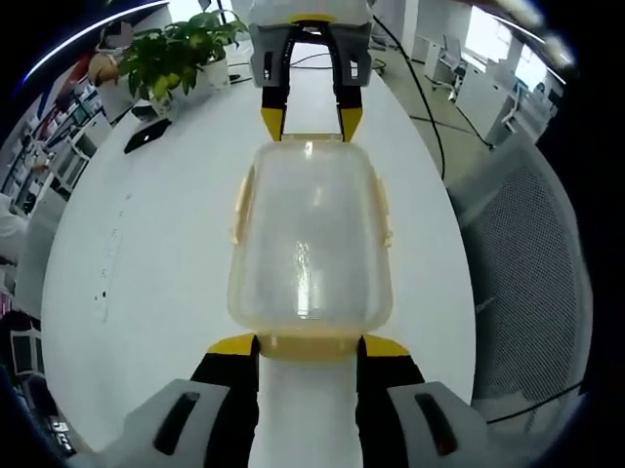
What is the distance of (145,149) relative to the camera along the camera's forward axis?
1.226ft

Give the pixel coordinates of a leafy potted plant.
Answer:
(177, 54)

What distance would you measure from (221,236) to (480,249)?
377 mm

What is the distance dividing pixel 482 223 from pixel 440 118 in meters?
2.372

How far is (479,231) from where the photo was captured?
0.780 ft

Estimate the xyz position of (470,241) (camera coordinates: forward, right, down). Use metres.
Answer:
(0.256, 0.255, 0.001)

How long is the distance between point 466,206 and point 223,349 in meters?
0.354

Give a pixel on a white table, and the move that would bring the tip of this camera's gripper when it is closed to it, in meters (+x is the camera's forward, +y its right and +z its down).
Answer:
[146, 253], offset (0.123, -0.250, -0.030)

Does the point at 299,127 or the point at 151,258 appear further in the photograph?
the point at 299,127

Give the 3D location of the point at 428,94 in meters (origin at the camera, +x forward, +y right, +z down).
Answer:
(1.968, 1.649, -2.043)

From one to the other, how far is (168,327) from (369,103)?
55.6 centimetres

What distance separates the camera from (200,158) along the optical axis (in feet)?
1.063

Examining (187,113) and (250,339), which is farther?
(187,113)

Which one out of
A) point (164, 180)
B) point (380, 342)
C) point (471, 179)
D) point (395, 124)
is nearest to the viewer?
point (380, 342)

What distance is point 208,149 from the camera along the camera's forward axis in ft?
1.091

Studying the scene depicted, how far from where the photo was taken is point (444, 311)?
0.201m

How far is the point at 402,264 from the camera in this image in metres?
0.228

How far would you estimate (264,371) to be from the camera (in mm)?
184

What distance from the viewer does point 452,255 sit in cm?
22.9
